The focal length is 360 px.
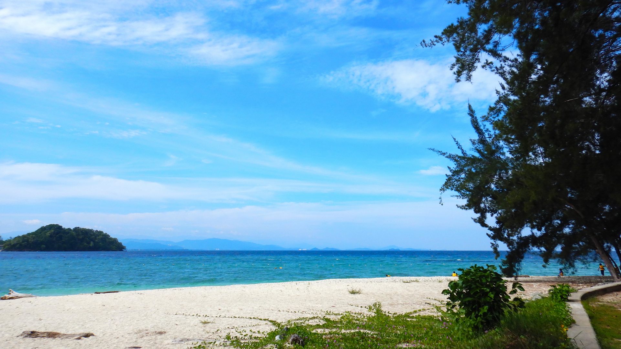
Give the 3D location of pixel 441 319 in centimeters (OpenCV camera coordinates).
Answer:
(345, 384, 954)

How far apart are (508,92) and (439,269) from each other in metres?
45.0

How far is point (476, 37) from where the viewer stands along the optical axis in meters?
7.38

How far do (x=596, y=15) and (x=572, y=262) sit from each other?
19752 mm

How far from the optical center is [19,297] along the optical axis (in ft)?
61.0

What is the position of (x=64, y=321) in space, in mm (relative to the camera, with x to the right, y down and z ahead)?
(-7670, 4597, 11258)

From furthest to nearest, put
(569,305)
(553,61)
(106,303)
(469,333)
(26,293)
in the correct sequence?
1. (26,293)
2. (106,303)
3. (569,305)
4. (553,61)
5. (469,333)

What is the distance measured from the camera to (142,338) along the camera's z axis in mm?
8722

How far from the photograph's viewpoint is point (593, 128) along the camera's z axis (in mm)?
7618

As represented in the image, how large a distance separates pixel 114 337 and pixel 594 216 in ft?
65.6

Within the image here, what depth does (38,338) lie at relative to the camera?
348 inches

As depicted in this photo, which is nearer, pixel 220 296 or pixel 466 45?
pixel 466 45

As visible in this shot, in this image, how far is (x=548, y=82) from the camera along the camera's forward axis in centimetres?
757

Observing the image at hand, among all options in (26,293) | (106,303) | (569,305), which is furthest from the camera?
(26,293)

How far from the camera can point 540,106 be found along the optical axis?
7895 millimetres

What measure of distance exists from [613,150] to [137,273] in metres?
44.9

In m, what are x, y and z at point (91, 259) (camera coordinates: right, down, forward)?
(-47.73, 18.47, 78.77)

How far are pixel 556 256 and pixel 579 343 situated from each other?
18.2 m

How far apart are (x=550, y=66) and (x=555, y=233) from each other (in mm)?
16152

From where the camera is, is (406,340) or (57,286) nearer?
(406,340)

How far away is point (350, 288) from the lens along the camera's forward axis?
21610 mm

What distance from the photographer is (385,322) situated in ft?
31.8

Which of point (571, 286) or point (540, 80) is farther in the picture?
point (571, 286)
